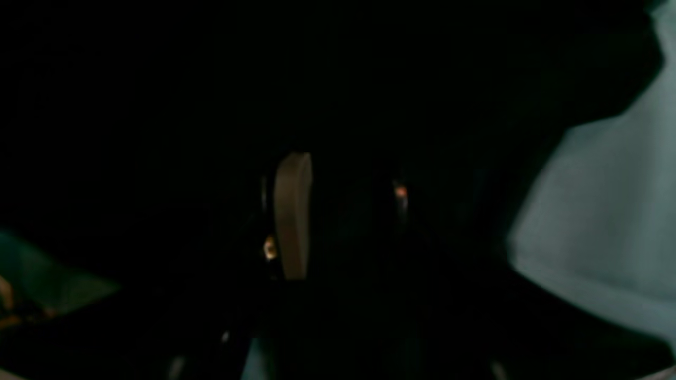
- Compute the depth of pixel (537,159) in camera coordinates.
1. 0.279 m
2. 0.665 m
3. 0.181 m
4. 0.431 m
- 3
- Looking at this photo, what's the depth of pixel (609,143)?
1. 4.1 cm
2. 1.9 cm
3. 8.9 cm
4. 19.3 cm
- 4
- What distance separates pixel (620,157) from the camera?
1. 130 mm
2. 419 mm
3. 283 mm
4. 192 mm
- 4
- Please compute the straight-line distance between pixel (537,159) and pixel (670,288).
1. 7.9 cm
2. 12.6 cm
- 2
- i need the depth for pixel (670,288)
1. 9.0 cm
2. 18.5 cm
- 2
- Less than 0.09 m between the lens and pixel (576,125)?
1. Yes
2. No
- 2
